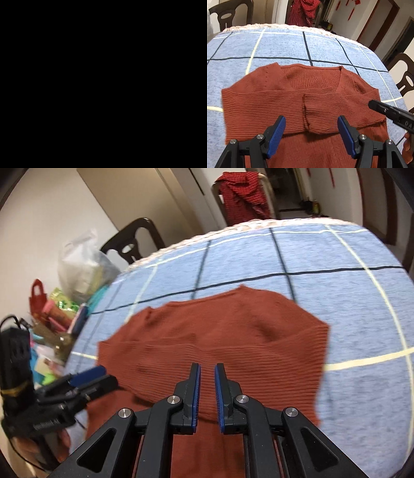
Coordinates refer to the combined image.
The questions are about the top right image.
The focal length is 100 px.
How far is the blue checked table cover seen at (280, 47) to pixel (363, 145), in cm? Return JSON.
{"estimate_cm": 31.0}
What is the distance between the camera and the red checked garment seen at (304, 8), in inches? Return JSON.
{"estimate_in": 31.1}
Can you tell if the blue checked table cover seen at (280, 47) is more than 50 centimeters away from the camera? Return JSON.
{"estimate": false}
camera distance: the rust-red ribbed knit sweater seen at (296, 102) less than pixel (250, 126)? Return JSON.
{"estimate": false}
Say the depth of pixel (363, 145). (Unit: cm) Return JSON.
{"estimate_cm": 5.9}
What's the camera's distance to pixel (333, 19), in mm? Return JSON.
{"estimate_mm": 2665}
